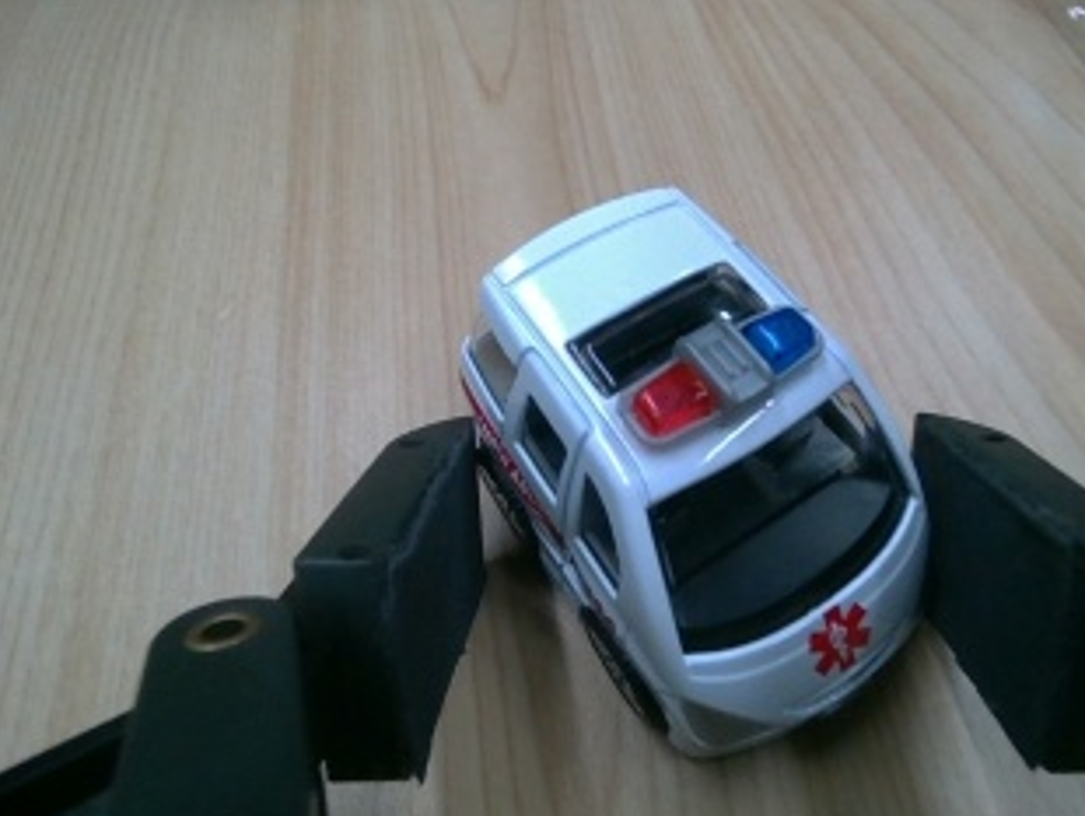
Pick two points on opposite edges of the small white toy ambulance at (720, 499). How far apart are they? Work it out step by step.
Real size ≈ 6.8 cm
Endpoints: (546, 231), (848, 695)
Apparent size = √((848 - 546)² + (695 - 231)²) = 554 px
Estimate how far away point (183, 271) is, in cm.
13.5
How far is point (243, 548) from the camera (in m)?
0.108
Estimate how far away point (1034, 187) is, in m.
0.145
